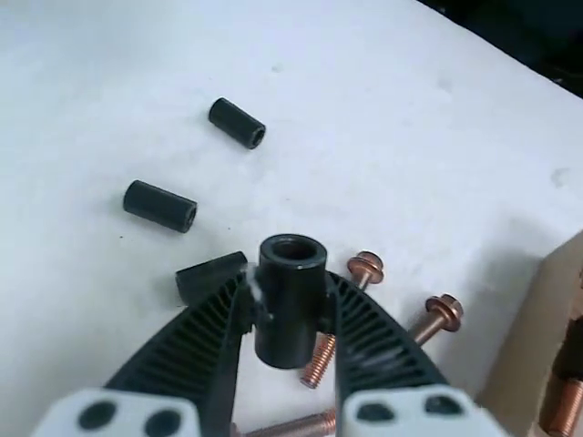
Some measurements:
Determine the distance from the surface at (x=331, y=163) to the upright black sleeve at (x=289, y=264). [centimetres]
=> Around 18.1 cm, point to point.
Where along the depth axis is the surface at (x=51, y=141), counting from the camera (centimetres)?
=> I'd say 24.6 cm.
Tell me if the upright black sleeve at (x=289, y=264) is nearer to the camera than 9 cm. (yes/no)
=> No.
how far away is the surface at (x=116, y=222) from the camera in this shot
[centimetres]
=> The camera is 22.7 cm from the surface at (x=116, y=222).
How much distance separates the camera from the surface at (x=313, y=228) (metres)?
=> Approximately 0.252 m.
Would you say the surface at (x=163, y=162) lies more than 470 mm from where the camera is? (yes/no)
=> No.
